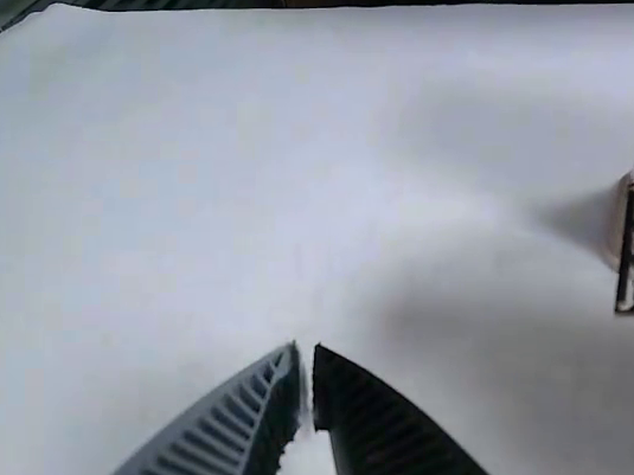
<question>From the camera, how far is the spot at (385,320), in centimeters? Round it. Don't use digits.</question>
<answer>twenty-one centimetres</answer>
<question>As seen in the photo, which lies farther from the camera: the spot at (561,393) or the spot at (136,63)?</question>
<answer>the spot at (136,63)</answer>
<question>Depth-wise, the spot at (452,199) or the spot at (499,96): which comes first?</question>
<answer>the spot at (452,199)</answer>
